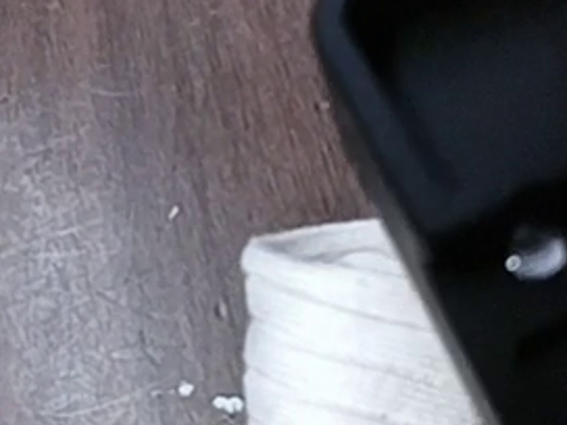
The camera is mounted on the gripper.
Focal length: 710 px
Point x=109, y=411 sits 4.3in from the camera.
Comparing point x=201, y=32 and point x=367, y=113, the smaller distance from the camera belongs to point x=367, y=113.
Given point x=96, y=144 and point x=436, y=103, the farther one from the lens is point x=96, y=144.
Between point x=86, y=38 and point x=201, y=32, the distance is 0.9in.
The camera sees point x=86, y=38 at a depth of 4.9in.
